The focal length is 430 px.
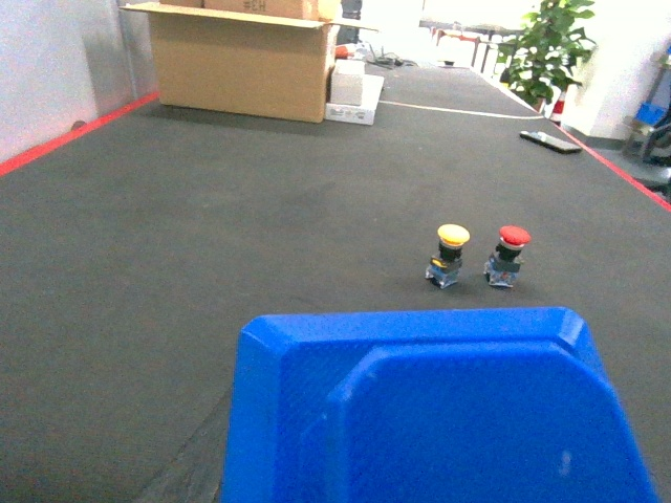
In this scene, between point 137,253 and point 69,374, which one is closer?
point 69,374

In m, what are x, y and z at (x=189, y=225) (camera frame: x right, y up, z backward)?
(-0.241, 0.055, -0.660)

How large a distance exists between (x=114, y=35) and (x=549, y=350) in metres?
1.366

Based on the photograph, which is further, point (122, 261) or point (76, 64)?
point (76, 64)

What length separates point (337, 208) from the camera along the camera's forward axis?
757mm

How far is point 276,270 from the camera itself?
577mm

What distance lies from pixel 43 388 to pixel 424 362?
44.9 cm

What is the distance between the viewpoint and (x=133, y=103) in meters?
1.203

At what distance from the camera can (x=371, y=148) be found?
1056mm

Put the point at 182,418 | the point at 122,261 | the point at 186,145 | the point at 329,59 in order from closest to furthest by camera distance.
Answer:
the point at 182,418 → the point at 122,261 → the point at 186,145 → the point at 329,59

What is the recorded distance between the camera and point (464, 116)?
1.440 m

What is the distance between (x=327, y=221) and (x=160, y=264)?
0.269 m

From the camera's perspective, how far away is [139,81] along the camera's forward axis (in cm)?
124.4

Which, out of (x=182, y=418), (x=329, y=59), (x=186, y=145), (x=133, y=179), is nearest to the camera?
(x=182, y=418)

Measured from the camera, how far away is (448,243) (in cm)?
53.3

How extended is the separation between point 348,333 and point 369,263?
534mm

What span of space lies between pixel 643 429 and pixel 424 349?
465 mm

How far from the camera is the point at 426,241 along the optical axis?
2.222 ft

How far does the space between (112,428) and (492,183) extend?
83.0 centimetres

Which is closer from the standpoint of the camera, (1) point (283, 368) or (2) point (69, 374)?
(1) point (283, 368)

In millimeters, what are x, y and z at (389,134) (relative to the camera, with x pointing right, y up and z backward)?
(125, 350, -1169)

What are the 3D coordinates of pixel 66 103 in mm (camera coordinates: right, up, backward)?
(-630, 361, -960)

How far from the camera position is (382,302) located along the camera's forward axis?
532mm
